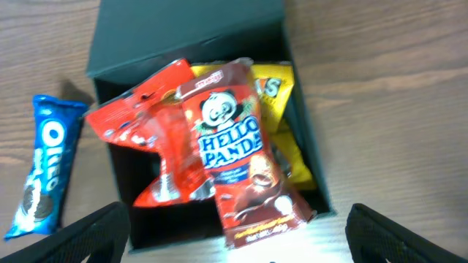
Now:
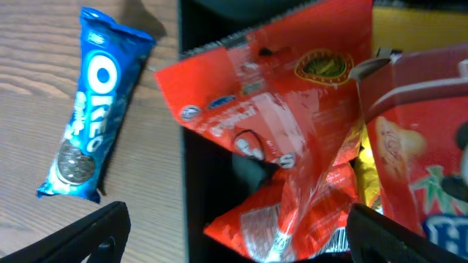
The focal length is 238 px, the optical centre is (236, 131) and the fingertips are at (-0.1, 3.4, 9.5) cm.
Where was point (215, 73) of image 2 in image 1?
[119, 111]
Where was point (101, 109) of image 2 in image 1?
[55, 157]
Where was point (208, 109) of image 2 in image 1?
[118, 129]
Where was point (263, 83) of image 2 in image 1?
[145, 111]
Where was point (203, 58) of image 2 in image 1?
[111, 105]
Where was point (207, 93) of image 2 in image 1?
[117, 122]
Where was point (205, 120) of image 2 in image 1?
[117, 134]
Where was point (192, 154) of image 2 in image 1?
[116, 159]
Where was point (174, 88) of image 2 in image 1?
[98, 122]
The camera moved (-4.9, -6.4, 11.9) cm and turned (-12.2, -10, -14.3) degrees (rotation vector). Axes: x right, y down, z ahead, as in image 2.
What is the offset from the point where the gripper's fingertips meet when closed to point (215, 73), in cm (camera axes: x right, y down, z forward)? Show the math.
Same point in image 1: (119, 111)
Lens distortion: small
Corrected for the turn = (119, 111) rotated by (12.2, 10, 14.3) degrees = (177, 38)
Shift in x = 177 - 215 = -38 px
Pixels from centre = 177 - 236 = -59 px
Depth = (focal length × move right - pixels from centre × move ahead) / shift = (238 × (-4.9) - (-59) × 11.9) / (-38) = (-1166.2 - (-702.1)) / (-38) = -464.1 / (-38) = 12.2 cm
Right of the camera = (x - centre x) × depth / focal length = (215 - 236) × 12.2 / 238 = -1.1 cm
Down from the camera = (y - centre y) × depth / focal length = (73 - 131) × 12.2 / 238 = -3.0 cm
Offset = (right, down, depth) - fingertips = (-1.1, -3.0, 12.2) - (-0.1, 3.4, 9.5) = (-1.0, -6.4, 2.7) cm
Between the fingers? no
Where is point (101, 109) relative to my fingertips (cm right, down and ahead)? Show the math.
Same point in image 1: (55, 157)
Lens distortion: small
Corrected for the turn = (55, 157) rotated by (12.2, 10, 14.3) degrees = (116, 70)
Shift in y = 70 - 109 = -39 px
Pixels from centre = 70 - 131 = -61 px
Depth = (focal length × move down - pixels from centre × move ahead) / shift = (238 × (-6.4) - (-61) × 11.9) / (-39) = (-1523.2 - (-725.9)) / (-39) = -797.3 / (-39) = 20.4 cm
Right of the camera = (x - centre x) × depth / focal length = (101 - 236) × 20.4 / 238 = -11.6 cm
Down from the camera = (y - centre y) × depth / focal length = (109 - 131) × 20.4 / 238 = -1.9 cm
Offset = (right, down, depth) - fingertips = (-11.6, -1.9, 20.4) - (-0.1, 3.4, 9.5) = (-11.5, -5.3, 10.9) cm
Between the fingers? no
